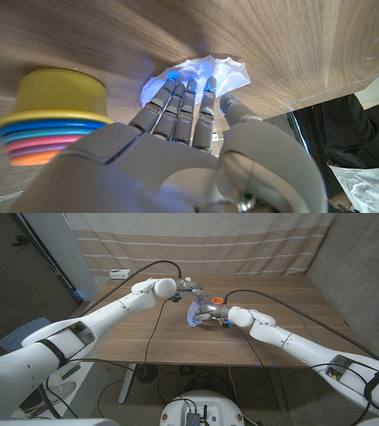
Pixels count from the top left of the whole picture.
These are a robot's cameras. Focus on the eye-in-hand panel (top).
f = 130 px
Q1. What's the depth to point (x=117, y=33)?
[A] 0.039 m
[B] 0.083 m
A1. B

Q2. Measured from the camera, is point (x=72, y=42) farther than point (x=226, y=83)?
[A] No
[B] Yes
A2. A

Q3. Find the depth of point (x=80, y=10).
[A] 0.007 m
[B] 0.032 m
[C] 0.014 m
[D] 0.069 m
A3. D

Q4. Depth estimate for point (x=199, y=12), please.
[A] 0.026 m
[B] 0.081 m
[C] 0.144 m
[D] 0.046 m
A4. B

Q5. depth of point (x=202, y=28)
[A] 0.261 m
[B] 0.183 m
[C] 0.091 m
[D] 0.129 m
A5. C

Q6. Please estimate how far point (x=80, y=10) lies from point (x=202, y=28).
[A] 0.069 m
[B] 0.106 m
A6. A

